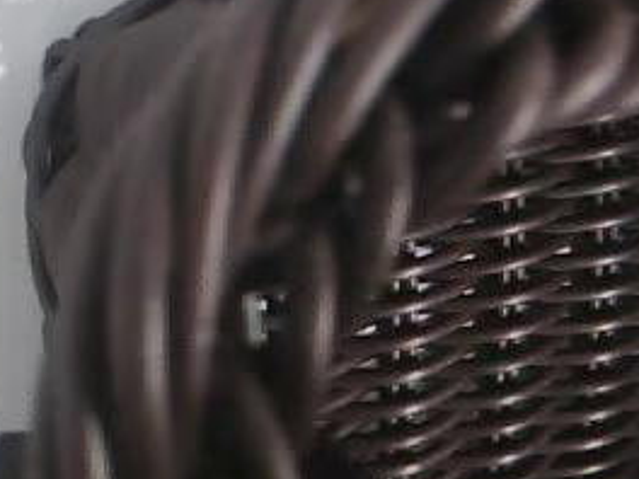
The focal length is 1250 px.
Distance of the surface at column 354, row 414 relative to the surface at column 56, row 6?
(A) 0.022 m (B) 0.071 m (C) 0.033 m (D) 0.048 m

(B) 0.071 m

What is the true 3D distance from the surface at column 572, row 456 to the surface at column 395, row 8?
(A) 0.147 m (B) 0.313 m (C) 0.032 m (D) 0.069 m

(A) 0.147 m

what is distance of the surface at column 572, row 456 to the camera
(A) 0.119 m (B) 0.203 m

(B) 0.203 m

